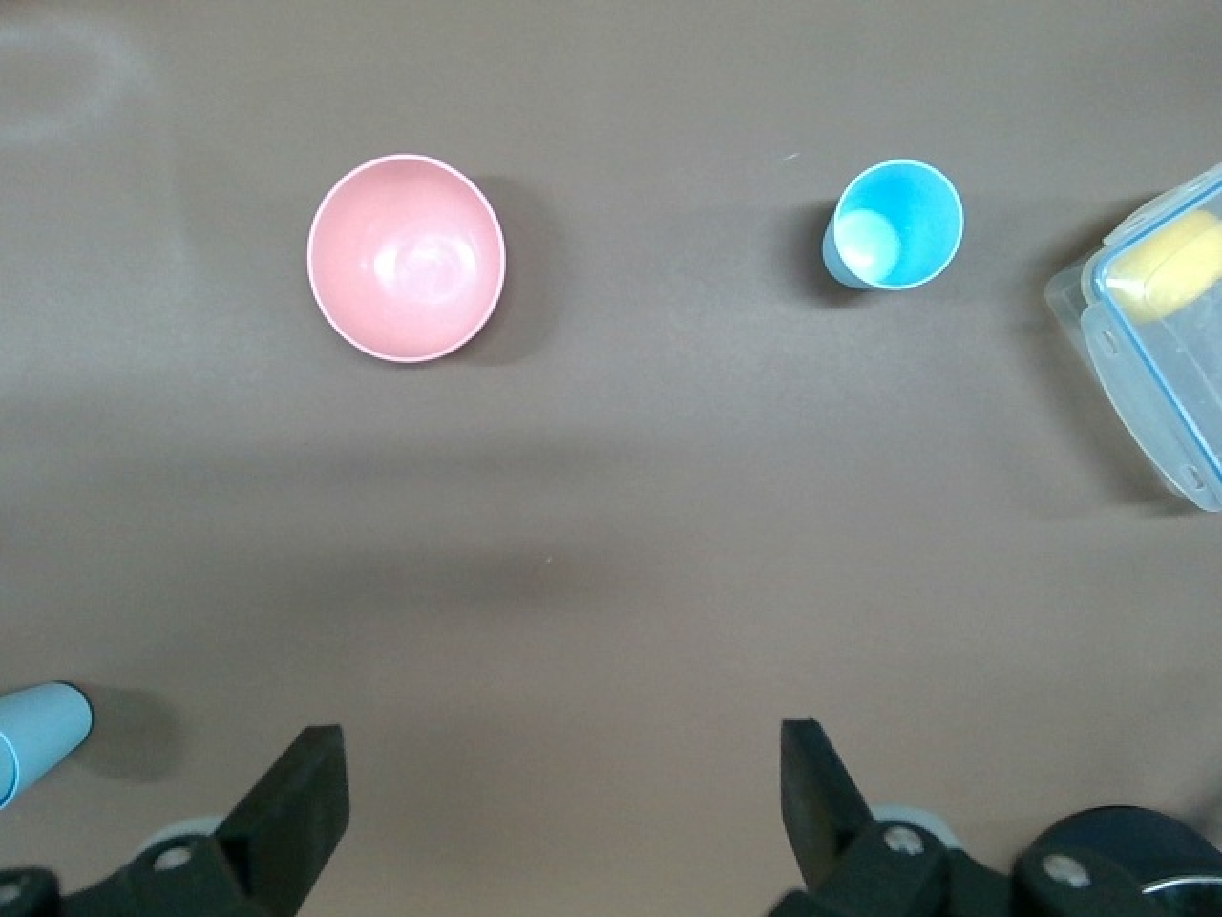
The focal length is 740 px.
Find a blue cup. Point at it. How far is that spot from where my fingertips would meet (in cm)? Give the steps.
Where the fingertips would meet: pixel (566, 730), depth ≈ 16.4 cm
Blue cup: pixel (892, 237), depth ≈ 51.5 cm
Forward = object depth − fingertip depth = 51.5 − 16.4 = 35.1 cm
Right of the fingertips ≈ 20.5 cm
Down from the fingertips ≈ -21.6 cm
Straight-line distance = √(forward² + right² + down²) = √(35.1² + 20.5² + (-21.6)²) = 46.0 cm
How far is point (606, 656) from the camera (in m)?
0.567
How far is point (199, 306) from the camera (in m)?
0.555
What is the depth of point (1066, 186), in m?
0.506
